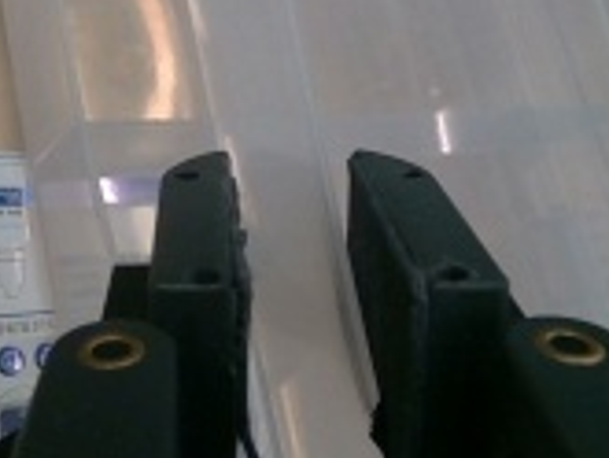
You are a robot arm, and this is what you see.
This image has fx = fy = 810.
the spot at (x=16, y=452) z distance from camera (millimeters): 61
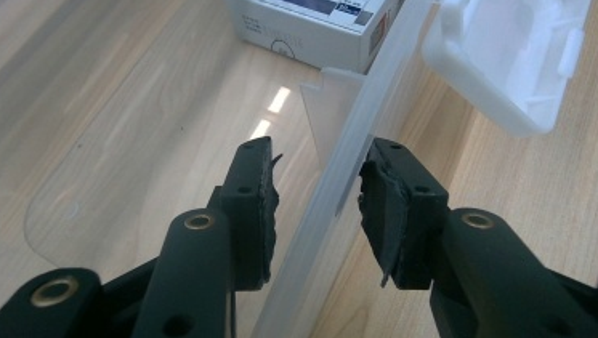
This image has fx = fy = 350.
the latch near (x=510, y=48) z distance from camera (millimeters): 119
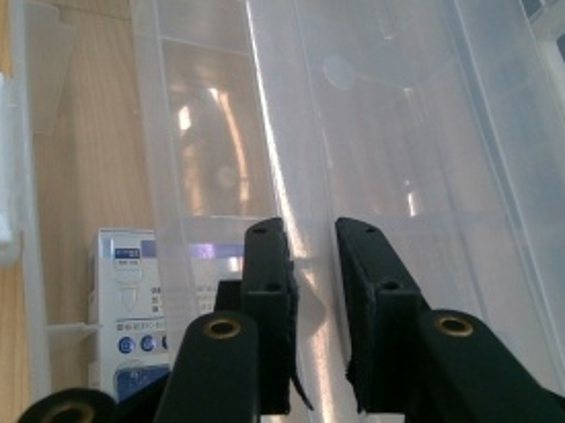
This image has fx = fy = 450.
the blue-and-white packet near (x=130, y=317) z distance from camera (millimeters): 209
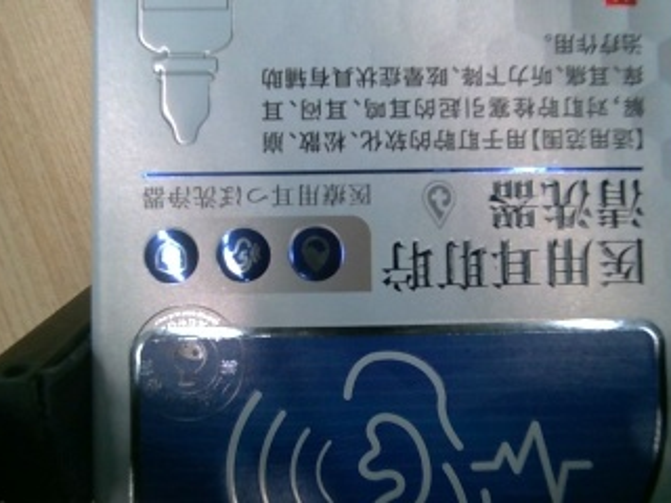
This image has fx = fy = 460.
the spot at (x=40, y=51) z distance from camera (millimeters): 103
